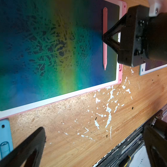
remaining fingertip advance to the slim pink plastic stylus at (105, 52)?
The slim pink plastic stylus at (105, 52): 16.4 centimetres.
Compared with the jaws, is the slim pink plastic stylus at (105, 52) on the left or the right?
Hmm, right.
